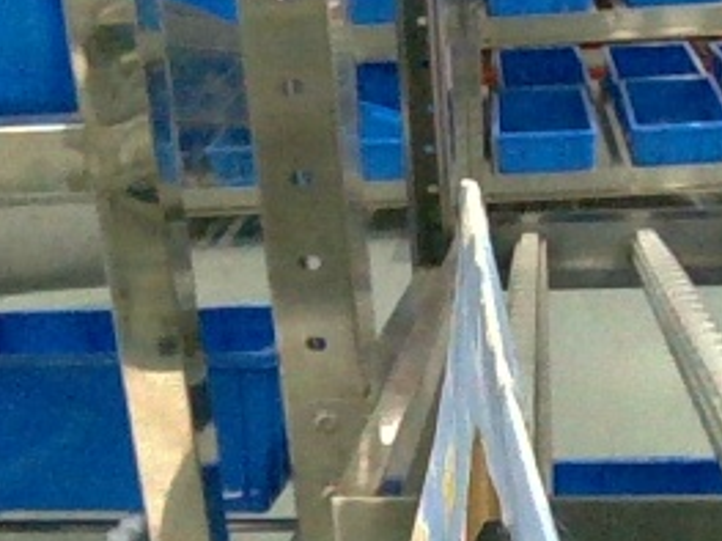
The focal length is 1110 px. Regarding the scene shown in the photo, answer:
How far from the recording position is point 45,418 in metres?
1.15

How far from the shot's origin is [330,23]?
0.58 metres

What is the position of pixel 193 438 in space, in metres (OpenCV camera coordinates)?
(-0.096, 0.097, 0.640)

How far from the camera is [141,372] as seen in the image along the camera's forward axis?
62.1cm

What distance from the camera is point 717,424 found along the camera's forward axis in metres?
0.72

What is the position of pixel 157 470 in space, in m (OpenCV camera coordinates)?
(-0.117, 0.117, 0.645)

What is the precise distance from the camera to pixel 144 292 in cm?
60.6

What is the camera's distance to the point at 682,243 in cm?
132.5

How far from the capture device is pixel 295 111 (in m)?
0.59

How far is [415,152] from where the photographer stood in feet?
3.84

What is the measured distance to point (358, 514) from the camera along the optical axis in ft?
1.74

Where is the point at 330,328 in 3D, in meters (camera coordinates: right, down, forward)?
(-0.016, 0.033, 0.633)
